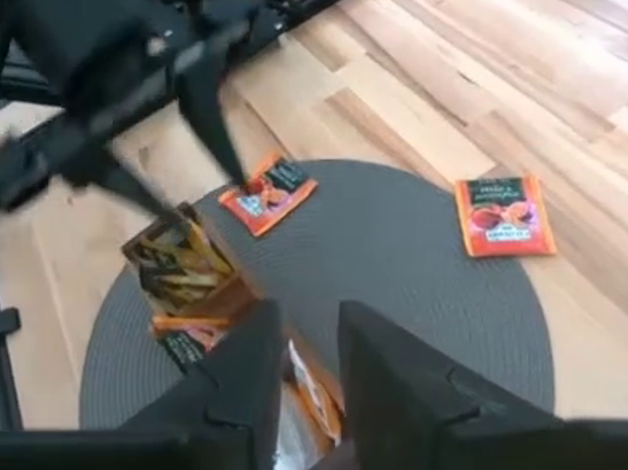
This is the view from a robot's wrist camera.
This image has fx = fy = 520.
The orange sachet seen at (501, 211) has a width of 2.6 inches.
